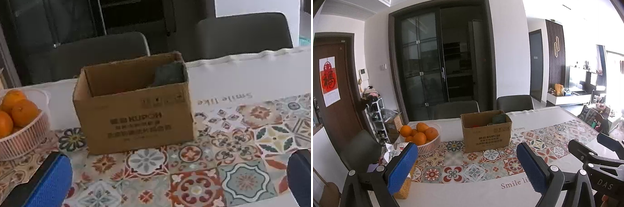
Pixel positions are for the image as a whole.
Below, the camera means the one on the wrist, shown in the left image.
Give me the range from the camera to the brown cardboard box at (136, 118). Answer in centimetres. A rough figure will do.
Somewhere near 55 centimetres.
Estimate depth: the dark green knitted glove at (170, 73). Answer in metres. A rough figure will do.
Somewhere near 0.62 metres.
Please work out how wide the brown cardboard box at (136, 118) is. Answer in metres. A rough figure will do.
Maybe 0.23 metres.
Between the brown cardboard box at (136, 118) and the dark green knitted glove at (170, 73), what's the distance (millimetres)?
About 132 millimetres, straight-line.
